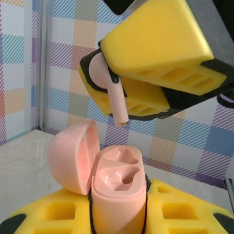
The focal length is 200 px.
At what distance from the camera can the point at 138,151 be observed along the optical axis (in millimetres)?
96

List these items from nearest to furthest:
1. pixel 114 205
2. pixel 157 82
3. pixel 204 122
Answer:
pixel 114 205, pixel 157 82, pixel 204 122

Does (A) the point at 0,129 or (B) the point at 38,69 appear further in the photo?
(B) the point at 38,69

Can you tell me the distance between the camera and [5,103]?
27.02 inches

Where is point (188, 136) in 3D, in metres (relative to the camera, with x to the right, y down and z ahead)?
(0.242, 0.067, 0.684)

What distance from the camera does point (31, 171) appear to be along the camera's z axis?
1.836 feet

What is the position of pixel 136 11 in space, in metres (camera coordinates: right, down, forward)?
(0.007, -0.040, 0.075)

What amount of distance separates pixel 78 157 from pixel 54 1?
80.8 cm

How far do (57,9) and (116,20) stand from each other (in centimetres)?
23.5

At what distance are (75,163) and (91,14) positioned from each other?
0.729m

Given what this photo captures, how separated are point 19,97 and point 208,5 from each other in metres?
0.758

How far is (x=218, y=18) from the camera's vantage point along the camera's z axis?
9.6 centimetres

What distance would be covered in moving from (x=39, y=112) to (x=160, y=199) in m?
0.842

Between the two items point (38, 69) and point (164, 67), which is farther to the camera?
point (38, 69)

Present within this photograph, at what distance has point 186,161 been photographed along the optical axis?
2.316 feet

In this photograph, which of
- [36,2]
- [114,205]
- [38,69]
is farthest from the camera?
[38,69]

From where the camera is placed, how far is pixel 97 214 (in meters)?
0.067

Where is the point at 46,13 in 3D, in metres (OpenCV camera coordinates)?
(-0.253, -0.370, 0.715)

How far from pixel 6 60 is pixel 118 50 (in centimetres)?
69.3

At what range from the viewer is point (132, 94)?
105 millimetres

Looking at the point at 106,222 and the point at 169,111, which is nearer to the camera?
the point at 106,222

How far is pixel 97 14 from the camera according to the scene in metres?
0.684

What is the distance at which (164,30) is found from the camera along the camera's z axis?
0.074 m
